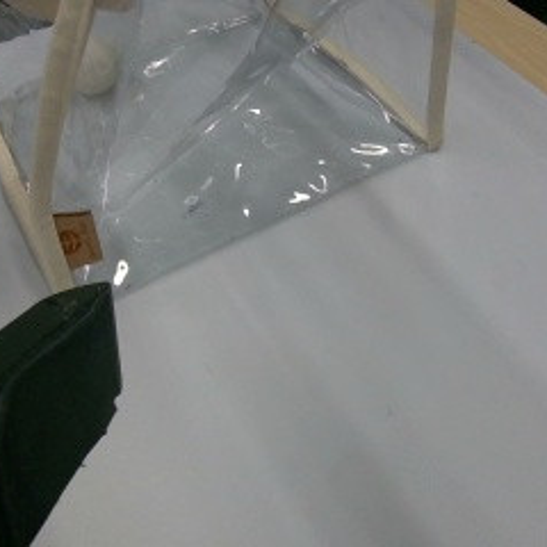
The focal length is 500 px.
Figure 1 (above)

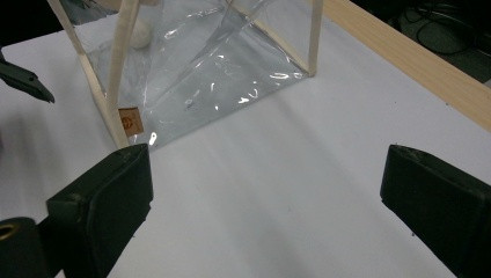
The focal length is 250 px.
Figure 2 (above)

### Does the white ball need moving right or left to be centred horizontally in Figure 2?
Right.

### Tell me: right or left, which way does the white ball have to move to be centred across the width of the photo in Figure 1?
Right.

